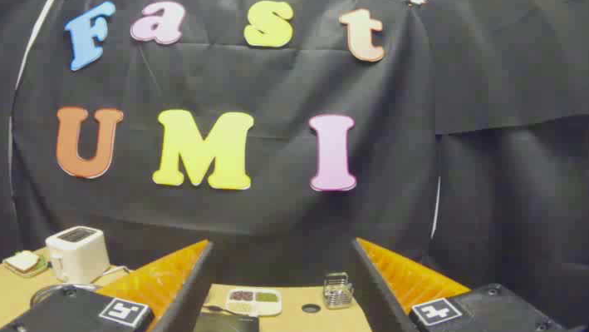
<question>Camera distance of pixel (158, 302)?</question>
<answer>I'd say 8 centimeters.</answer>
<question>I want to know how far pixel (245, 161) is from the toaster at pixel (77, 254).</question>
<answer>It's about 69 centimeters.</answer>
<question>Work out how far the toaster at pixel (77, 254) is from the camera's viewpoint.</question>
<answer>Its depth is about 54 centimeters.</answer>
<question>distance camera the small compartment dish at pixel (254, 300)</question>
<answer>I'd estimate 70 centimeters.</answer>
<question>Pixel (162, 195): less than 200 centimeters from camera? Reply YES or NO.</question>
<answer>YES</answer>
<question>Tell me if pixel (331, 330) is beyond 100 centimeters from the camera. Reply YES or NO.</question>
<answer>NO</answer>
